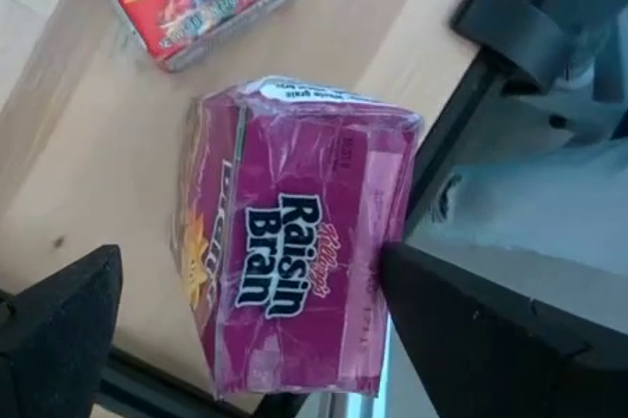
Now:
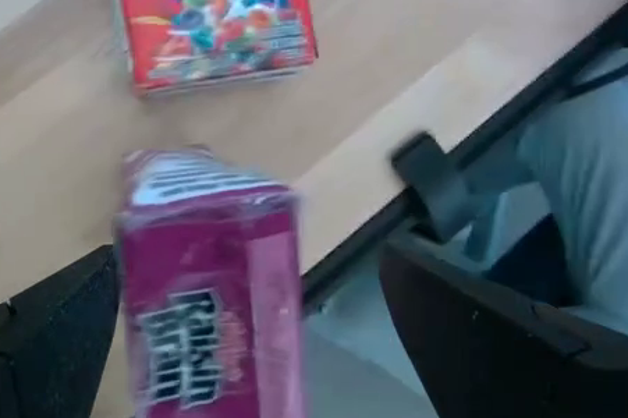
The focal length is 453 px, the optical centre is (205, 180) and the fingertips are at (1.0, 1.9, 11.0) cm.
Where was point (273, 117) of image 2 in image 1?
[304, 38]
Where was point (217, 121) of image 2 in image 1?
[251, 66]
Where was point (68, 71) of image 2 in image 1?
[95, 75]
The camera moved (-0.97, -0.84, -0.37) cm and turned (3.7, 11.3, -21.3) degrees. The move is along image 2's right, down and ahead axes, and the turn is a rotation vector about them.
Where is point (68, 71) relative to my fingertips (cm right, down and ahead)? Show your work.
Same point in image 1: (95, 75)
Lens distortion: small
Without the rotation = (95, 75) rotated by (-3.7, -11.3, 21.3) degrees = (43, 49)
Shift in x = 43 − 68 = -25 px
Pixels from centre = 43 − 205 = -162 px
Depth = (focal length × move right − pixels from centre × move ahead) ÷ shift = (453 × (-0.97) − (-162) × (-0.37)) ÷ (-25) = (-439.41 − 59.94) ÷ (-25) = -499.35 ÷ (-25) = 20.0 cm
Right of the camera = (x − centre x) × depth ÷ focal length = (68 − 205) × 20.0 ÷ 453 = -6.0 cm
Down from the camera = (y − centre y) × depth ÷ focal length = (71 − 180) × 20.0 ÷ 453 = -4.8 cm
Offset = (right, down, depth) − fingertips = (-6.0, -4.8, 20.0) − (1.0, 1.9, 11.0) = (-7.0, -6.7, 9.0) cm
Between the fingers? no
